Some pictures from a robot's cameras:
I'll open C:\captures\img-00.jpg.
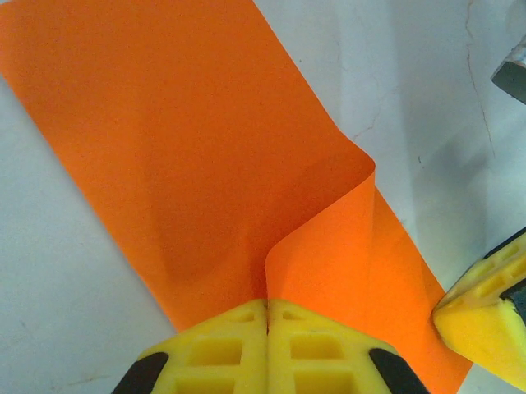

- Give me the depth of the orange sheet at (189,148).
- Roughly 4.4 in
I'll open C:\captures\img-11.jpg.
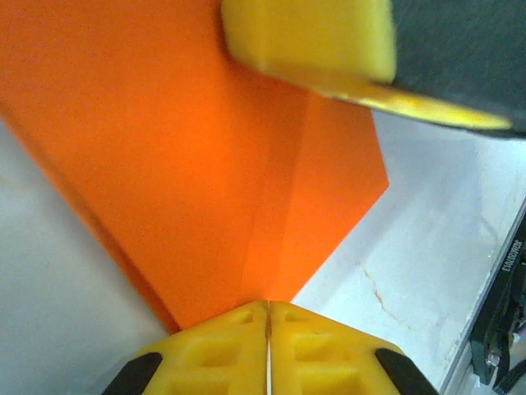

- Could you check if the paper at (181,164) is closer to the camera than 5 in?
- Yep
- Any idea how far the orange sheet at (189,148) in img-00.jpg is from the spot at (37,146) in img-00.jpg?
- Roughly 1.8 in
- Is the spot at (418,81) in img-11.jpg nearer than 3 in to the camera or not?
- Yep
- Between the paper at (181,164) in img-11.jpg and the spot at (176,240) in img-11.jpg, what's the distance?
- Roughly 0.7 in
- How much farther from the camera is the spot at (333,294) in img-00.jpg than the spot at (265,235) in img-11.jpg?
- 1.1 in
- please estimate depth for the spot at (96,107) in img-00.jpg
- Roughly 4.1 in
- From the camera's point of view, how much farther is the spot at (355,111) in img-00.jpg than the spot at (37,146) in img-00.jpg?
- Roughly 2.1 in
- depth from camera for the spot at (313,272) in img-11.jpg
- Roughly 4.3 in
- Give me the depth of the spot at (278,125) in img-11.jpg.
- Roughly 3.5 in
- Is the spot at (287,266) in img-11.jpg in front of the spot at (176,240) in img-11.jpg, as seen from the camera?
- Nope
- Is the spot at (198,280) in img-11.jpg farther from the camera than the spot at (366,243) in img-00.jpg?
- Nope
